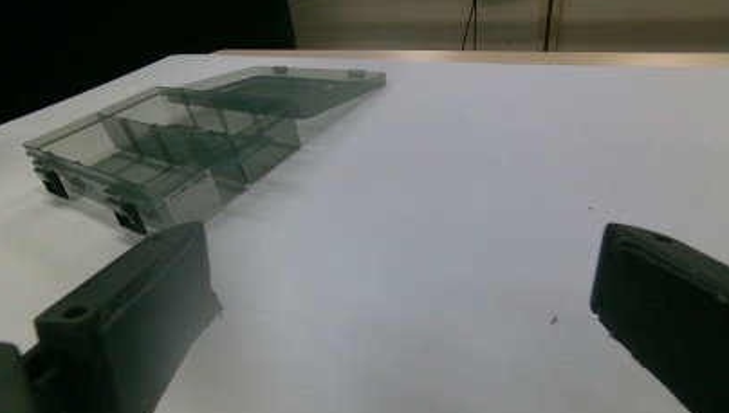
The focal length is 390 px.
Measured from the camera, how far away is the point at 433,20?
1.49m

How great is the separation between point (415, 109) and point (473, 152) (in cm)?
9.2

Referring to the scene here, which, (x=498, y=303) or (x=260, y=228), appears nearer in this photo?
(x=498, y=303)

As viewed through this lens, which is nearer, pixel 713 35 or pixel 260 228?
pixel 260 228

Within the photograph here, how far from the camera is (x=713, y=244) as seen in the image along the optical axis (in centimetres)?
17.9

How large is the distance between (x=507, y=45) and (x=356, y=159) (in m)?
1.34

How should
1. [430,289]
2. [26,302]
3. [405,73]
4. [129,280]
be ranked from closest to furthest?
[129,280], [430,289], [26,302], [405,73]

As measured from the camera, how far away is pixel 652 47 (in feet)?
3.88

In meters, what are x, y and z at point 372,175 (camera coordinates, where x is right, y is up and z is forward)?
(0.006, 0.021, 0.273)

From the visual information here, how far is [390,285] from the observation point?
192 millimetres

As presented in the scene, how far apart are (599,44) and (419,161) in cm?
130.6

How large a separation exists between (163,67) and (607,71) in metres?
0.63

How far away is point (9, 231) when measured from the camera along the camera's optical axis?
0.29m

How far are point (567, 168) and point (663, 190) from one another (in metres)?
0.05

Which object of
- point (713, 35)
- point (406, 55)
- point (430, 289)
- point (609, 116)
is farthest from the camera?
point (713, 35)

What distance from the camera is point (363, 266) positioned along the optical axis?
0.676ft

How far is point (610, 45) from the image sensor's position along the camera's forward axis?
1240 mm

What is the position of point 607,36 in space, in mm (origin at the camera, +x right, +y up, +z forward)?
(766, 535, 1232)

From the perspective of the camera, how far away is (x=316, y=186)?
0.28 m

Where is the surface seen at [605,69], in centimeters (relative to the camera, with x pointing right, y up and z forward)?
(21.7, 12.4, 35.2)

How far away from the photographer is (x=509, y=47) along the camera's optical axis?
1410 millimetres

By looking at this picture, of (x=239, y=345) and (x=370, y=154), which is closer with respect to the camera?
(x=239, y=345)
